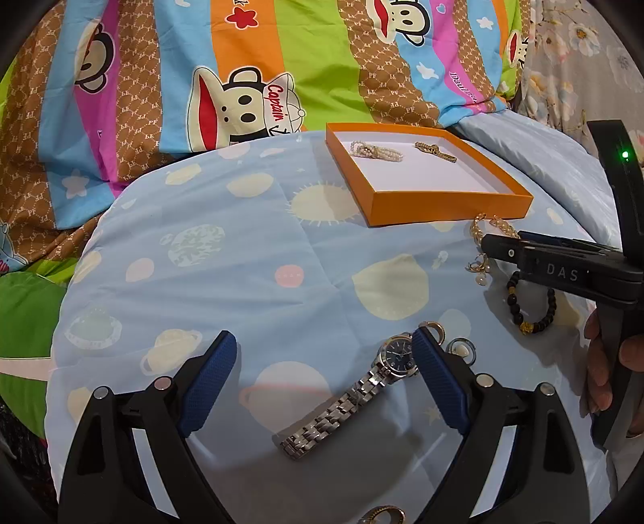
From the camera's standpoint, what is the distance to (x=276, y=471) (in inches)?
3.27

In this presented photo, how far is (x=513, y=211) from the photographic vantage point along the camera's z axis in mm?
206

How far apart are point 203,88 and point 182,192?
0.237m

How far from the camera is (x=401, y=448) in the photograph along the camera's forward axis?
3.55 inches

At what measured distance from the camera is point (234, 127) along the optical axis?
35.2 cm

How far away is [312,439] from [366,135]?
366 mm

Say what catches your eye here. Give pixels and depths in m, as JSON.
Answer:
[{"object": "blue bedding", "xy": [242, 258], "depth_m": 0.173}, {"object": "silver watch", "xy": [354, 397], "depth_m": 0.107}, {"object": "orange tray", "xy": [447, 208], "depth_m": 0.193}]

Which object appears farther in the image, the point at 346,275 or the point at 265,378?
the point at 346,275

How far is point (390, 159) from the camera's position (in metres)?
0.289

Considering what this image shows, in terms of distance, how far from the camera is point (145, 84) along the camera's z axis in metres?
0.294

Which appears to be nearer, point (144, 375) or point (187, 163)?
point (144, 375)

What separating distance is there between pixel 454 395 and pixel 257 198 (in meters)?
0.216

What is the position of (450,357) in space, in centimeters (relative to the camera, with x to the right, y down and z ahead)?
(4.9, 3.7, 8.1)

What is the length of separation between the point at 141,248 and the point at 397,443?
0.239 meters

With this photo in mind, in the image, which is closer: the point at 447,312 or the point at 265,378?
the point at 265,378

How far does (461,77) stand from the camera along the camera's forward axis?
47.3cm

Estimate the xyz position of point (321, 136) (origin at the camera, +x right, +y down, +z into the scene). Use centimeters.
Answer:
(0.0, -18.7, 33.6)

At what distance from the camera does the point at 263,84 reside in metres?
0.360
